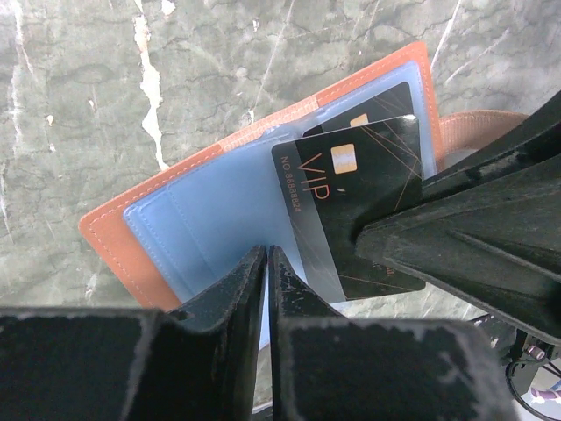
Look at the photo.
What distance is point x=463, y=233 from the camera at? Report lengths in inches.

That's 4.8 in.

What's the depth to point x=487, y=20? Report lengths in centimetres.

The camera is 16.6 cm from point x=487, y=20.

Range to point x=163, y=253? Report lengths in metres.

0.133 m, roughly.

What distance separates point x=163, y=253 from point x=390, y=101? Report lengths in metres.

The distance is about 0.112 m.

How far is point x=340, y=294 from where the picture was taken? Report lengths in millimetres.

About 171 mm from the camera.

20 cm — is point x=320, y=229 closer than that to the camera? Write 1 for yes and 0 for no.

1

